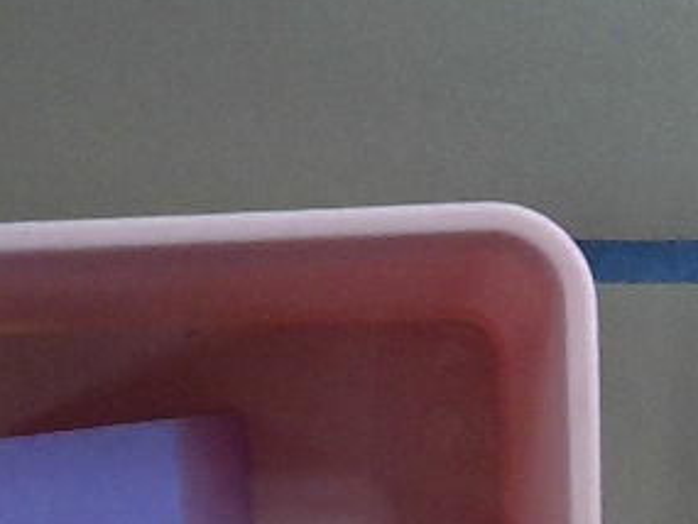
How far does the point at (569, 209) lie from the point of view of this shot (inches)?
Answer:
It's roughly 10.4 inches from the lens.
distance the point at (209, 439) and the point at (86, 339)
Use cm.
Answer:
About 5.5 centimeters apart.
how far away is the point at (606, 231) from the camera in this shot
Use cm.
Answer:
Its depth is about 26.3 centimeters.
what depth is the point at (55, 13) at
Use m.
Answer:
Roughly 0.283 meters.
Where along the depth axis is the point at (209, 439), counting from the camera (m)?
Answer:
Estimated at 0.232 meters.
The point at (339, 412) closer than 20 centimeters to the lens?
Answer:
No
